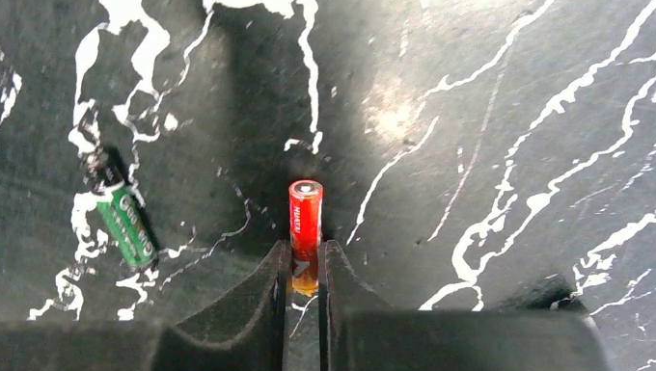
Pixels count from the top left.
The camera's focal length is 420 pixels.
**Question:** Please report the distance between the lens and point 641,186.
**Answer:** around 14.3 cm

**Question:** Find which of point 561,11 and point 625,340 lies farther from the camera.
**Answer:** point 625,340

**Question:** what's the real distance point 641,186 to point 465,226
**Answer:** around 6.1 cm

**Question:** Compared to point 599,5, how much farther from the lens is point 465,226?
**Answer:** around 3.9 cm

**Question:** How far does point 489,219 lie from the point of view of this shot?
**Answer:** around 14.8 cm

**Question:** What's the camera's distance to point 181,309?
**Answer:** around 16.7 cm

